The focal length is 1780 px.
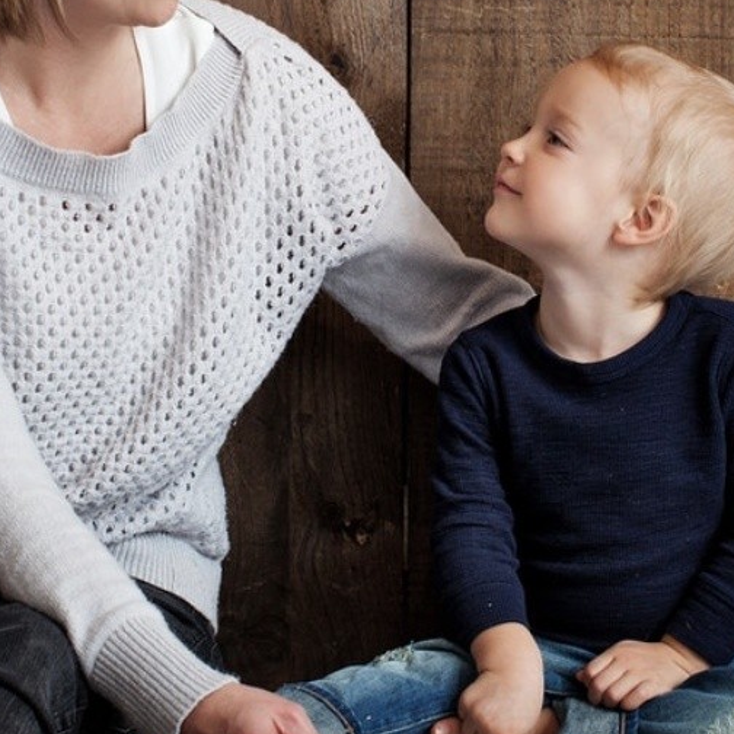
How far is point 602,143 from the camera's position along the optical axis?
1.54 metres

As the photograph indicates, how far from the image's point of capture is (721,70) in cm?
167

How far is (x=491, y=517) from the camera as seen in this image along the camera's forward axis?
1572 millimetres

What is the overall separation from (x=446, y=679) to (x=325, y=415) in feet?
1.05

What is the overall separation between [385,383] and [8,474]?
483 millimetres

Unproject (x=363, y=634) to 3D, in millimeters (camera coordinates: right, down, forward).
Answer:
(-3, 258, 1740)

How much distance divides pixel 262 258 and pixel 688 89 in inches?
15.8

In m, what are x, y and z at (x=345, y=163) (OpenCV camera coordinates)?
(-0.02, -0.18, 1.59)

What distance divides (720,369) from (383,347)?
34cm

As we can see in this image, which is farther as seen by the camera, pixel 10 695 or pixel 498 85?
pixel 498 85

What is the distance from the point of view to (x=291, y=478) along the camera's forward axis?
1.74 meters

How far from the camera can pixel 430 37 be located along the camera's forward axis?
1.70 metres

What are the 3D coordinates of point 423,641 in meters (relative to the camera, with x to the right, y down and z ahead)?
(0.05, 0.25, 1.62)

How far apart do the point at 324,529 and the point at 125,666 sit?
19.9 inches

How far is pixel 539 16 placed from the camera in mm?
1692

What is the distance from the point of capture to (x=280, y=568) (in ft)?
5.73

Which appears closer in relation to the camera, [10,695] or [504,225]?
[10,695]

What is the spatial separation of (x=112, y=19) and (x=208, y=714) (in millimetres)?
591

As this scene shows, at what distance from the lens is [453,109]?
171 centimetres

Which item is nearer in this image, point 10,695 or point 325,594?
point 10,695

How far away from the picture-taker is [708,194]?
5.04ft
